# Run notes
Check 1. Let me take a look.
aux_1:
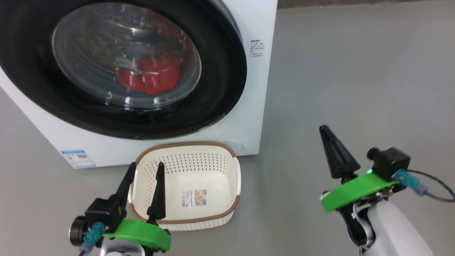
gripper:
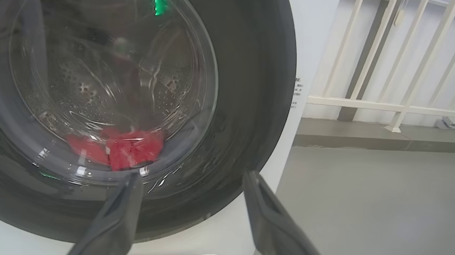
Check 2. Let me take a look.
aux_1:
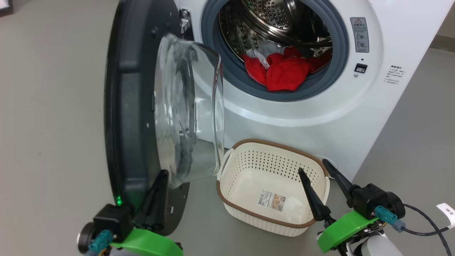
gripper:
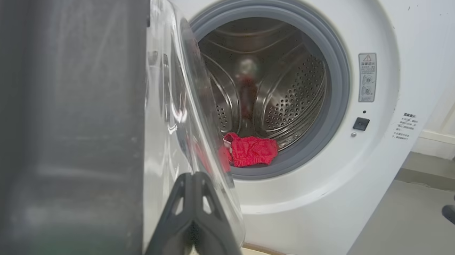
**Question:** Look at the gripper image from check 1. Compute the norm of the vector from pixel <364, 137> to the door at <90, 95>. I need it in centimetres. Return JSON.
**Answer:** {"estimate_cm": 159.6}

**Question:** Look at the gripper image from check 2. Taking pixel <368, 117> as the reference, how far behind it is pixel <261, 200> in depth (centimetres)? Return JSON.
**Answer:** {"estimate_cm": 7.7}

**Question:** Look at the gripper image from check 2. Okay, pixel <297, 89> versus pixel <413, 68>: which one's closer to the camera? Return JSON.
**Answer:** {"estimate": "pixel <413, 68>"}

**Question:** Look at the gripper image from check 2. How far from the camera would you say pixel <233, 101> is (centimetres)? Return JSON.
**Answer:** {"estimate_cm": 90.2}

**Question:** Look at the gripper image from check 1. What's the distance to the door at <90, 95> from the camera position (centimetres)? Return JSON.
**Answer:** {"estimate_cm": 40.4}

